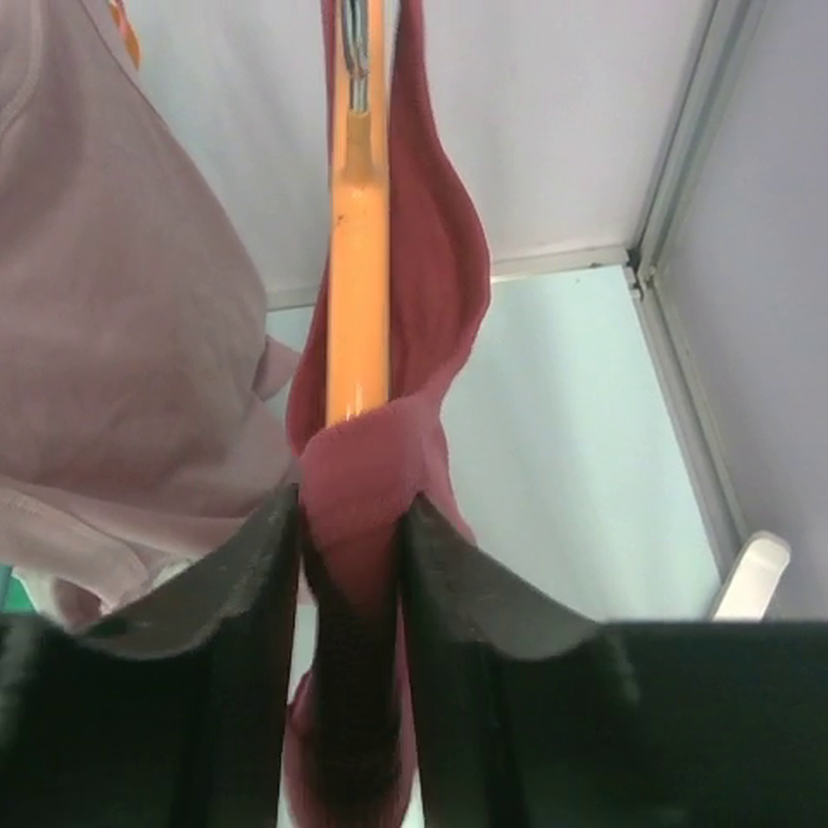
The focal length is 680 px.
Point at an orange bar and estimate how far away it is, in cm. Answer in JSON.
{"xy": [359, 145], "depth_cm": 12.4}
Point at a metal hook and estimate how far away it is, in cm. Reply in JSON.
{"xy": [356, 25], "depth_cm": 12.6}
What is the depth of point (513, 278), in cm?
71.3
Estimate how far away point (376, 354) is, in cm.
11.9
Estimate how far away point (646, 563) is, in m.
0.556
